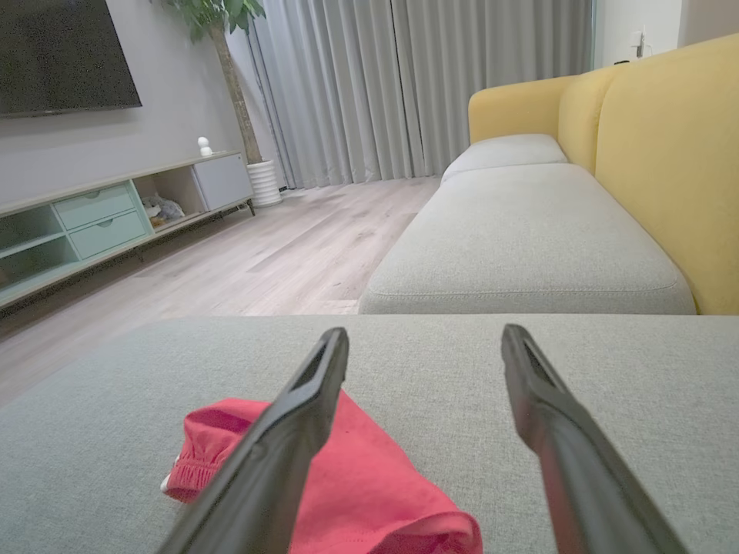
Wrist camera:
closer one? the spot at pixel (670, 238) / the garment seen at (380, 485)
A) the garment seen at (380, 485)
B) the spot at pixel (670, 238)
A

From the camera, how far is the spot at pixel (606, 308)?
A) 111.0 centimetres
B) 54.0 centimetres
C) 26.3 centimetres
B

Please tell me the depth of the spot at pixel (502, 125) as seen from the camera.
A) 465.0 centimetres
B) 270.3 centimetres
B

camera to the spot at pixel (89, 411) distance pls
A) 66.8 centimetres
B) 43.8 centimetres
B

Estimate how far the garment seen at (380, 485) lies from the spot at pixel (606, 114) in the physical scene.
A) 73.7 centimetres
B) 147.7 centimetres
B

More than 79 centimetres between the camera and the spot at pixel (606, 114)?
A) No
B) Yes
B

